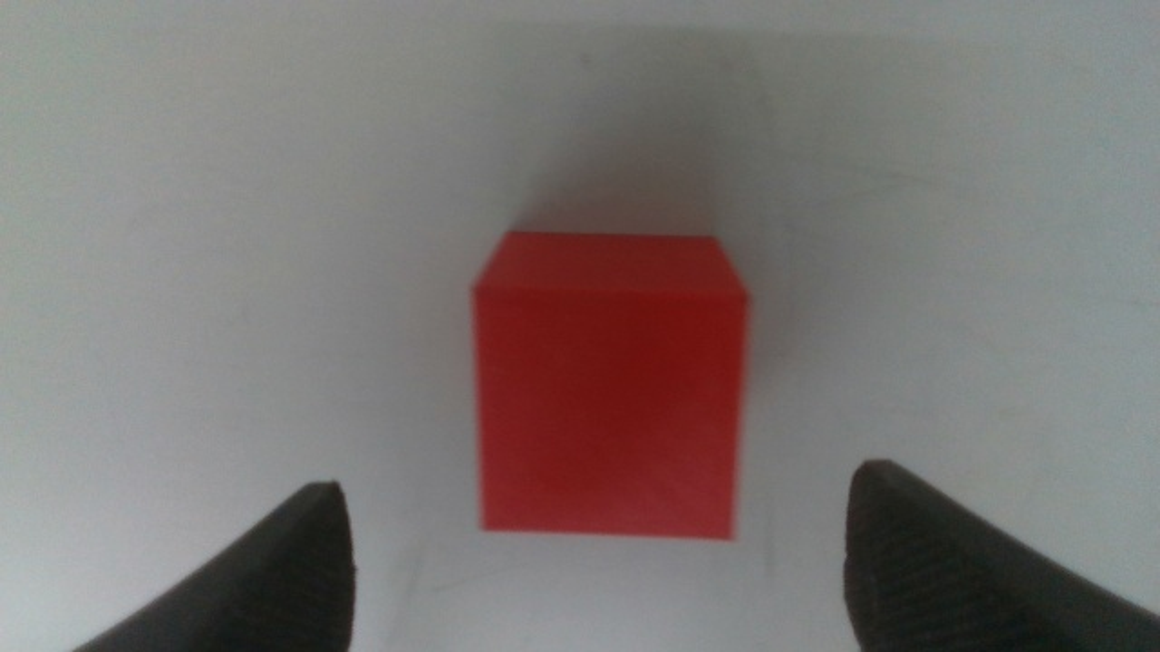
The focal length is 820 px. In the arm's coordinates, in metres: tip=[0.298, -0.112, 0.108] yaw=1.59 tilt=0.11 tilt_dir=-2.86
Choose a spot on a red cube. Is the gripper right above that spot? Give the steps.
Red cube: pixel (611, 384)
Spot straight below the gripper: (613, 450)
Gap right in the picture ≈ 0.000 m
Gap up in the picture ≈ 0.012 m
Picture right, in the arm's axes = (cos(yaw), sin(yaw)) = (cos(1.59), sin(1.59)) = (-0.019, 1.000)
Picture up, in the arm's axes = (-sin(yaw), cos(yaw)) = (-1.000, -0.019)
Move = gap right · picture right + gap up · picture up = 0.000 · (-0.019, 1.000) + 0.012 · (-1.000, -0.019) = (-0.012, 0.000) m
Goal = tip + move = (0.298, -0.112) + (-0.012, 0.000) = (0.286, -0.112) m
Distance to move = √((-0.012)² + 0.000²) = 0.012 m
Lined up (within 0.02 m)? 0.012 < 0.02, so yes
